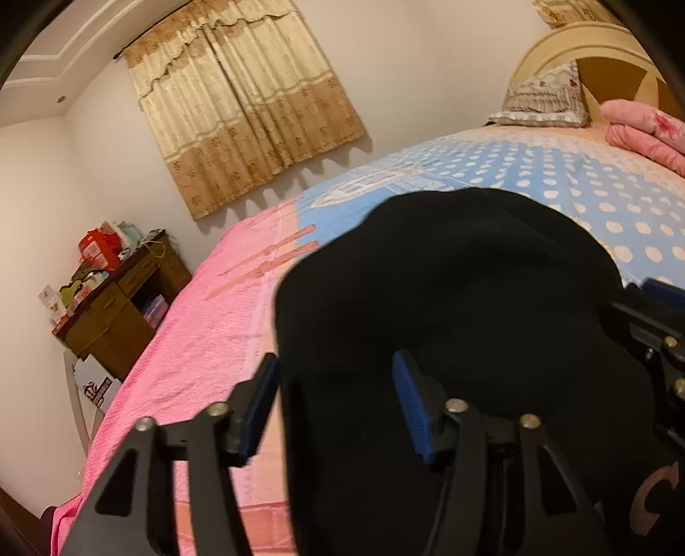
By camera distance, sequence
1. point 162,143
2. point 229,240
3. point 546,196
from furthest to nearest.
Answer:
point 162,143
point 229,240
point 546,196

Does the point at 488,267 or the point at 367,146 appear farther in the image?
the point at 367,146

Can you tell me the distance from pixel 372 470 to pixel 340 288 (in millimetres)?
96

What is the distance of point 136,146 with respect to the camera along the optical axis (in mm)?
1422

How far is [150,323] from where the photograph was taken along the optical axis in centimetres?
139.4

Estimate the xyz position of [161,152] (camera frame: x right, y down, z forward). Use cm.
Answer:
(-133.4, -107.7, 149.8)

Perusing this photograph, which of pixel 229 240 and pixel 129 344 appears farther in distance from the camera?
pixel 129 344

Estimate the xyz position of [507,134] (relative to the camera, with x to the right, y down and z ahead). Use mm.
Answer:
(657, -595, 700)

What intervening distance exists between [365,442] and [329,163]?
76.56 inches

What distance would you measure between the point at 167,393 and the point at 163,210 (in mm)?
2018

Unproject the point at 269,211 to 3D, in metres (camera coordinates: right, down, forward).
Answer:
(-0.268, -0.332, 1.034)

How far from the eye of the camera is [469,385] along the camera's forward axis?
103 mm

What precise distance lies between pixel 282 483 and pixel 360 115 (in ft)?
6.699

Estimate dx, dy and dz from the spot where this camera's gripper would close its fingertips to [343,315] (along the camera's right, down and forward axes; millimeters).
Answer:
(5, -22, 6)

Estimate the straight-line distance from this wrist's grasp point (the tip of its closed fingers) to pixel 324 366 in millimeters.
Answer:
6

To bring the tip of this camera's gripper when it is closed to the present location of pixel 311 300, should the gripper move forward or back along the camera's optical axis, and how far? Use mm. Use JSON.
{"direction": "forward", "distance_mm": 24}

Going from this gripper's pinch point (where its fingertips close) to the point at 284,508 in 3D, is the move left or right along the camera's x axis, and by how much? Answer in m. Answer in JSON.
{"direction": "left", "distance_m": 0.033}

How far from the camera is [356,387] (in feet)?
0.399

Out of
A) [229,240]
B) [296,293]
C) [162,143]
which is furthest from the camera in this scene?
[162,143]

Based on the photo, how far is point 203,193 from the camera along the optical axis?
169.6 cm

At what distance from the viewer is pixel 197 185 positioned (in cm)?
165.8

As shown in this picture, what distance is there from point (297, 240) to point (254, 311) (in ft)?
0.786

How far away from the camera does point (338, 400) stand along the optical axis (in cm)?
12.0

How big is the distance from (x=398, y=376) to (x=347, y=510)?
0.234 feet

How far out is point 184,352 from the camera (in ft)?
1.203

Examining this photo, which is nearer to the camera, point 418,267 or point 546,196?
point 418,267

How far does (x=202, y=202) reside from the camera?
172.9 centimetres
